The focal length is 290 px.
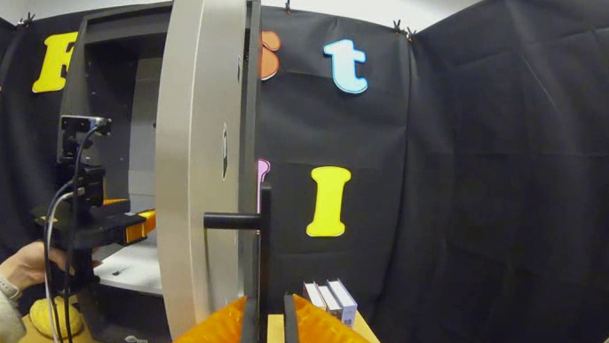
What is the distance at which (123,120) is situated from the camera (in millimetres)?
703

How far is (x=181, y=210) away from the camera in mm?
117

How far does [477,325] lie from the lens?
727mm

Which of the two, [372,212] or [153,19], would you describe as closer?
[153,19]

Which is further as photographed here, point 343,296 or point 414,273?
point 414,273

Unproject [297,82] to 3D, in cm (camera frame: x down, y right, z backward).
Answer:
(-41.3, -2.1, -111.8)

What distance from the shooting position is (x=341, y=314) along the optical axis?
623 mm

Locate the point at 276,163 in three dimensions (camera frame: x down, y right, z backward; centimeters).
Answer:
(-3.7, -10.9, -111.6)

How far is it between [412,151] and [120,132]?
1109mm

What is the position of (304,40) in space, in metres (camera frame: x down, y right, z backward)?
(-0.639, 0.012, -1.118)

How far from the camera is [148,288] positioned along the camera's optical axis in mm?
435

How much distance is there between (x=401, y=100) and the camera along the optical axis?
118.3cm

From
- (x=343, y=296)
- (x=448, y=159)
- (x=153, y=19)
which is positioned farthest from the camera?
(x=448, y=159)

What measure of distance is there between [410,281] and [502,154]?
0.71 metres

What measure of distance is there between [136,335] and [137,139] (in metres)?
0.64

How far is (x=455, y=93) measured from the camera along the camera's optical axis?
967 mm

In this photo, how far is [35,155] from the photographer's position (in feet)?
2.38

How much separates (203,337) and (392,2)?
1.66 meters

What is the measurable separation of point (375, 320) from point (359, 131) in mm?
1038

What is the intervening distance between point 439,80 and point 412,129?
0.28 metres

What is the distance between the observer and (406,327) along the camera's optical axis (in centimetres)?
106.7

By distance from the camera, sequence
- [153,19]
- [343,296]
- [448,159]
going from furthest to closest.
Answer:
[448,159], [343,296], [153,19]

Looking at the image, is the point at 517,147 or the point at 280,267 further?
the point at 280,267
